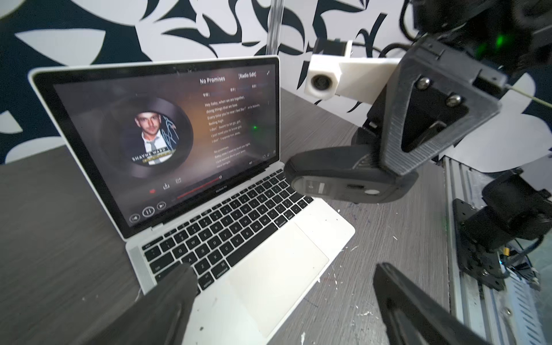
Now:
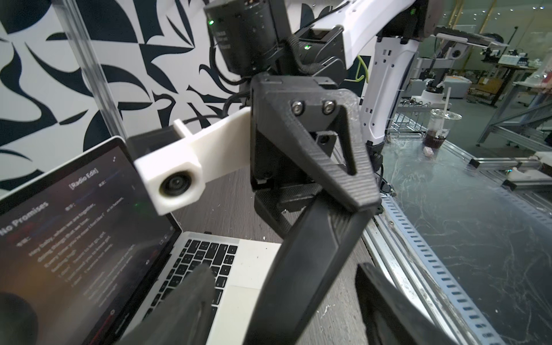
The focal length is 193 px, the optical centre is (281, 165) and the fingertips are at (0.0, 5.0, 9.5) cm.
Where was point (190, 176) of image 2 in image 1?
[330, 83]
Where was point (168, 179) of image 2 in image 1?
[319, 76]
